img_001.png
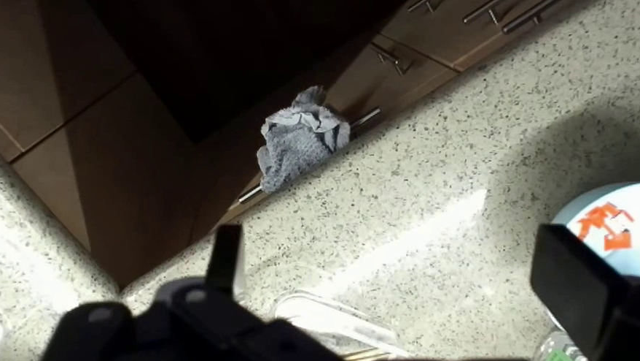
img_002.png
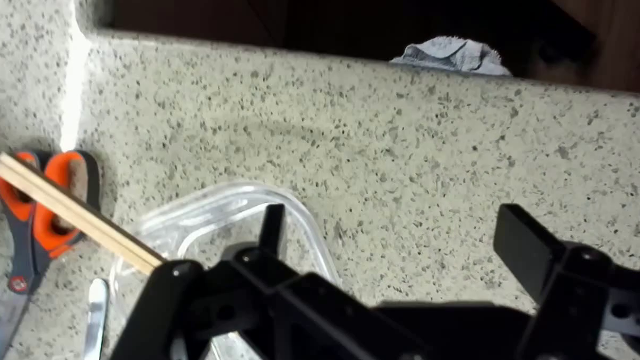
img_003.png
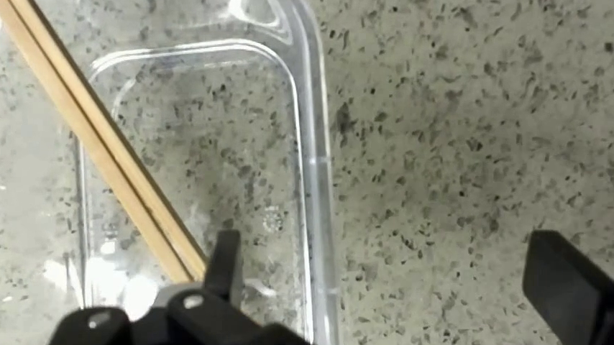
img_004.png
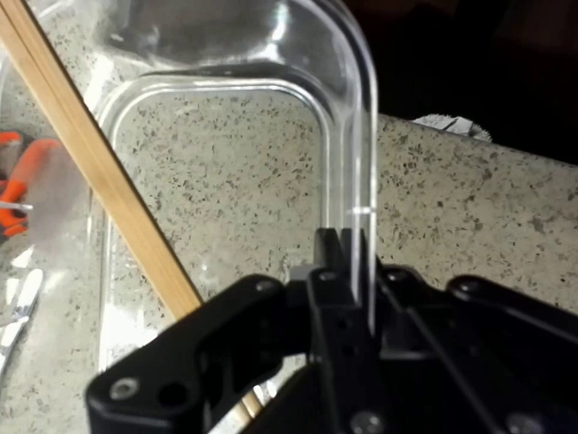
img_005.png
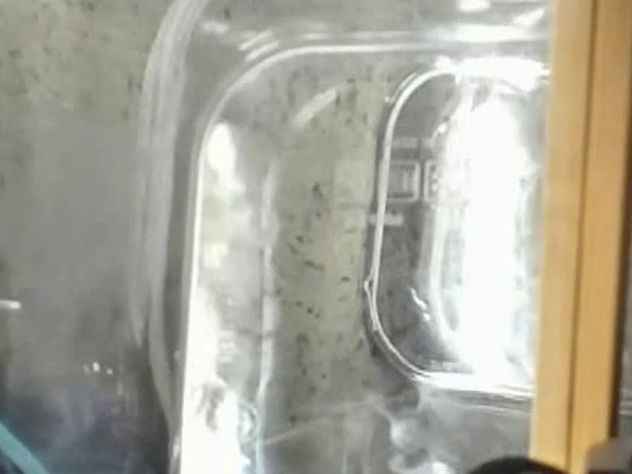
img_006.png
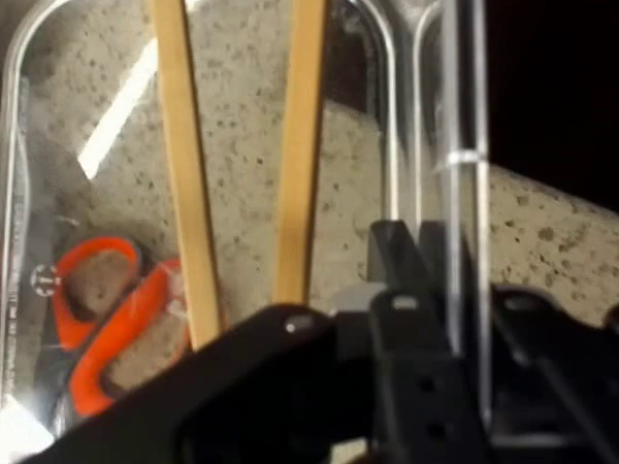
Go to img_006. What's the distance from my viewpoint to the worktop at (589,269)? 28.8 centimeters.
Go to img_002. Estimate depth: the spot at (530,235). 13.5 centimeters.
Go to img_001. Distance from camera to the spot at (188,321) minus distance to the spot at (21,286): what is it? -46.6 centimeters.
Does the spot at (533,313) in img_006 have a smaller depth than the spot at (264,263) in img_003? Yes.
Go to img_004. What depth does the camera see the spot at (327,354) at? 8.9 centimeters.
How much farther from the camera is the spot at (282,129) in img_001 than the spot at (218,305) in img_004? 54.8 centimeters.
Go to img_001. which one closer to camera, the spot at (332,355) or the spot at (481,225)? The spot at (332,355).
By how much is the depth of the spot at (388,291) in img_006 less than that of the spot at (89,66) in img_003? 10.0 centimeters.
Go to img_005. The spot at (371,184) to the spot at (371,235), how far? 1.5 centimeters.
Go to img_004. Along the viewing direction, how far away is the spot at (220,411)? 10.2 centimeters.
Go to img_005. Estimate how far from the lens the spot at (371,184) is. 30.0 centimeters.
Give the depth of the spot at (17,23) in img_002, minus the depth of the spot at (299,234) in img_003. 6.4 centimeters.
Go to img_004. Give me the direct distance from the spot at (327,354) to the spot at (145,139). 27.4 centimeters.
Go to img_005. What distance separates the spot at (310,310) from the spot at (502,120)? 8.3 centimeters.
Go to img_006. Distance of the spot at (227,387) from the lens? 10.5 centimeters.
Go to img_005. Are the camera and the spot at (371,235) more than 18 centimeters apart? Yes.
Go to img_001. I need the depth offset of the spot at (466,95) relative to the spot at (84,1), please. -67.8 centimeters.
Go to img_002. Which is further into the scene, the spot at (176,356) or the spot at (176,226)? The spot at (176,226).
